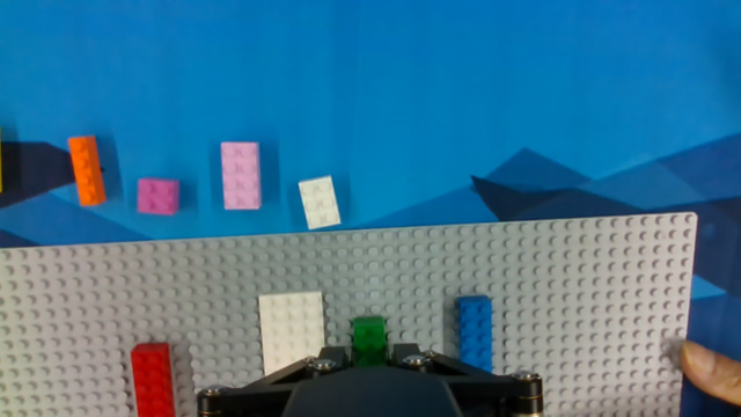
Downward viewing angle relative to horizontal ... 78°
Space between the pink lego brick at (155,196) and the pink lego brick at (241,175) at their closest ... 2 cm
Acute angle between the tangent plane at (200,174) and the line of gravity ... 90°
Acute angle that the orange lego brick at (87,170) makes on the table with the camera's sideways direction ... 85°
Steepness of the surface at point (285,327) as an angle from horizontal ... 2°
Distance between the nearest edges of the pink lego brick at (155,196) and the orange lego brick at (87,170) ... 2 cm
